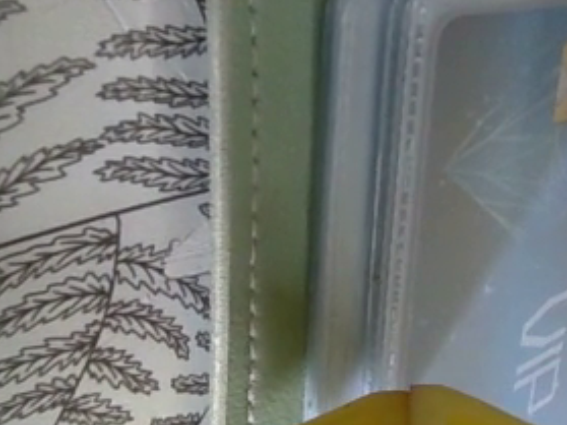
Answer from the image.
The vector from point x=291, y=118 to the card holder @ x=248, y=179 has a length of 8 mm.
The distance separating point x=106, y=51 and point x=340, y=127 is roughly 25 mm.
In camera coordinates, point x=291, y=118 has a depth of 84 mm.
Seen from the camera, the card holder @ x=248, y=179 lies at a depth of 84 mm.
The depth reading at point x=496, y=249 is 102 mm.
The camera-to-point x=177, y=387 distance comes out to 95 mm.
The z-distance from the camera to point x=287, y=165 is 86 mm.
